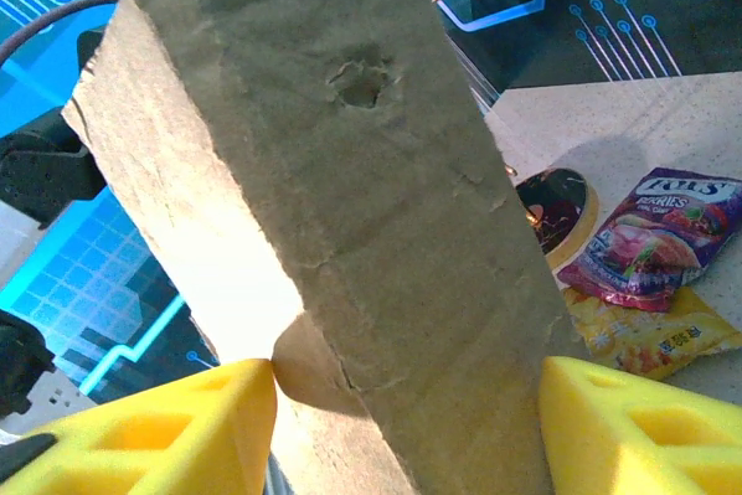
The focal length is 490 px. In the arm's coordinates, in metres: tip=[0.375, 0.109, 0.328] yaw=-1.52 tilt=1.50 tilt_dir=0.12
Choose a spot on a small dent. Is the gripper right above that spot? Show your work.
Small dent: pixel (360, 86)
Spot straight below the gripper: (406, 382)
Offset right in the image ≈ 0.028 m, ignoring height (the point only appears left of the landing spot because of the viewpoint)
Offset up in the image ≈ 0.021 m
Image right, in the arm's axes = (cos(yaw), sin(yaw)) = (cos(-1.52), sin(-1.52)) = (0.051, -0.999)
Image up, in the arm's axes = (-sin(yaw), cos(yaw)) = (0.999, 0.051)
Move = offset right · image right + offset up · image up = 0.028 · (0.051, -0.999) + 0.021 · (0.999, 0.051) = (0.022, -0.027) m
New position = tip + move = (0.375, 0.109) + (0.022, -0.027) = (0.397, 0.082) m
Length of the move = √(0.022² + (-0.027)²) = 0.035 m
Lined up (within 0.02 m)? 0.035 ≥ 0.02, so no
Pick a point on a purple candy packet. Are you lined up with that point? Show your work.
Purple candy packet: pixel (670, 228)
Spot straight below the gripper: (406, 382)
Offset right in the image ≈ 0.063 m
Offset up in the image ≈ 0.273 m
Image right, in the arm's axes = (cos(yaw), sin(yaw)) = (cos(-1.52), sin(-1.52)) = (0.051, -0.999)
Image up, in the arm's axes = (-sin(yaw), cos(yaw)) = (0.999, 0.051)
Move = offset right · image right + offset up · image up = 0.063 · (0.051, -0.999) + 0.273 · (0.999, 0.051) = (0.276, -0.049) m
New position = tip + move = (0.375, 0.109) + (0.276, -0.049) = (0.651, 0.060) m
Length of the move = √(0.276² + (-0.049)²) = 0.280 m
Lined up (within 0.02 m)? 0.280 ≥ 0.02, so no
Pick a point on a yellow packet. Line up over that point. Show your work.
Yellow packet: pixel (645, 334)
Spot straight below the gripper: (406, 382)
Offset right in the image ≈ 0.000 m
Offset up in the image ≈ 0.212 m
Image right, in the arm's axes = (cos(yaw), sin(yaw)) = (cos(-1.52), sin(-1.52)) = (0.051, -0.999)
Image up, in the arm's axes = (-sin(yaw), cos(yaw)) = (0.999, 0.051)
Move = offset right · image right + offset up · image up = 0.000 · (0.051, -0.999) + 0.212 · (0.999, 0.051) = (0.212, 0.011) m
New position = tip + move = (0.375, 0.109) + (0.212, 0.011) = (0.587, 0.120) m
Length of the move = √(0.212² + 0.011²) = 0.212 m
Lined up to begin with (within 0.02 m)? 0.212 ≥ 0.02, so no
